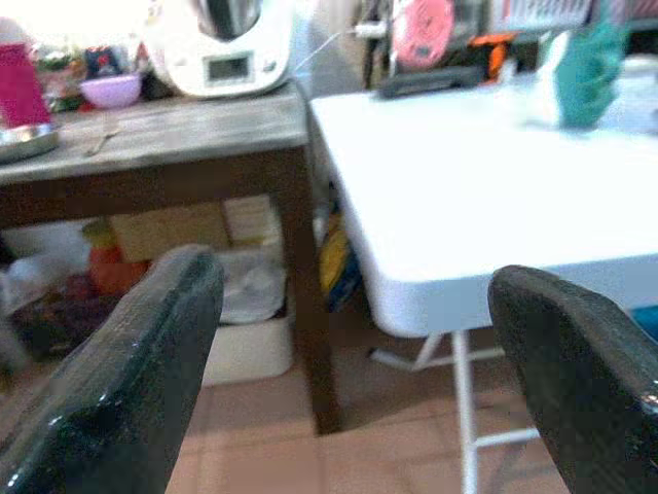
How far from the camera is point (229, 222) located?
119.8 cm

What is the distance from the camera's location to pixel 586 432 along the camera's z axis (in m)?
0.068

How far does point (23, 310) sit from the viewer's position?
122.7 cm

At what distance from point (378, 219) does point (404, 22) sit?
2.113ft

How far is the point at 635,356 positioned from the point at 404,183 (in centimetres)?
32.2

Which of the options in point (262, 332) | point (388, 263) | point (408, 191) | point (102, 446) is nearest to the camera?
point (102, 446)

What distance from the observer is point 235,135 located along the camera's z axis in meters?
0.635

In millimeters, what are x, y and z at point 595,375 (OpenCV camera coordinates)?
(41, 20, 65)

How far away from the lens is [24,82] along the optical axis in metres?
0.824

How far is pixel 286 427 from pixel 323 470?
0.145 metres

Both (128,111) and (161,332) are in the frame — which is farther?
(128,111)

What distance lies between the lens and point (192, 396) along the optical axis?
0.274 feet

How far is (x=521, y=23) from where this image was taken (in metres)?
0.877

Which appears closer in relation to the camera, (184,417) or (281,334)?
(184,417)

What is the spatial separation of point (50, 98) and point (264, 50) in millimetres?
550

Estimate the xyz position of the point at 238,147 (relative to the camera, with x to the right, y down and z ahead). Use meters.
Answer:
(-0.137, -0.139, 0.601)

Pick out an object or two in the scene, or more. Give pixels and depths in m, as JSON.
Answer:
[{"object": "wooden side table", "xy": [154, 140], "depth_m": 0.659}]

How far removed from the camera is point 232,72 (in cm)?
91.9
